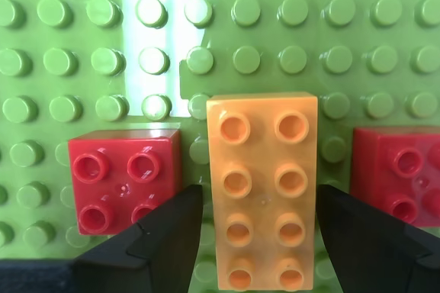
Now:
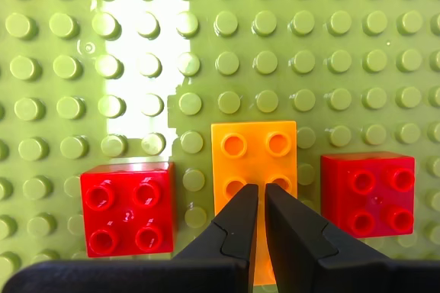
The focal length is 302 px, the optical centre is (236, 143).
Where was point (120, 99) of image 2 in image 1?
[117, 53]
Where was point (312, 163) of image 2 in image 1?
[343, 136]
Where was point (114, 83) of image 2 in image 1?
[109, 33]
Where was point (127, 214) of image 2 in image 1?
[123, 188]
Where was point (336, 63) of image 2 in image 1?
[382, 13]
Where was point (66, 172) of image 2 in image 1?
[58, 137]
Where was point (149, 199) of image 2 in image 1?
[148, 172]
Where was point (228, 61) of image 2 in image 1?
[247, 8]
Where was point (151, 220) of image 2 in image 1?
[152, 195]
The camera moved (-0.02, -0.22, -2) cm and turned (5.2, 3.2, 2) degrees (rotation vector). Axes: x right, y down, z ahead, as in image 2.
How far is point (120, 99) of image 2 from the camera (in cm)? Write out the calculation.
Same point in image 1: (117, 53)
Lens distortion: small
Corrected for the turn = (117, 53) rotated by (-5.2, -3.2, -2) degrees = (97, 85)
Parallax in x = 97 - 120 = -23 px
Pixels from centre = 97 - 236 = -139 px
Depth = (focal length · move right - pixels from centre · move ahead) / parallax = (302 · (-0.02) - (-139) · (-2)) / (-23) = (-6.04 - 278) / (-23) = -284.04 / (-23) = 12.3 cm
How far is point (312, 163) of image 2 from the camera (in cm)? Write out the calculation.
Same point in image 1: (343, 136)
Lens distortion: small
Corrected for the turn = (343, 136) rotated by (-5.2, -3.2, -2) degrees = (325, 160)
Parallax in x = 325 - 312 = 13 px
Pixels from centre = 325 - 236 = 89 px
Depth = (focal length · move right - pixels from centre · move ahead) / parallax = (302 · (-0.02) - 89 · (-2)) / 13 = (-6.04 - (-178)) / 13 = 171.96 / 13 = 13.2 cm
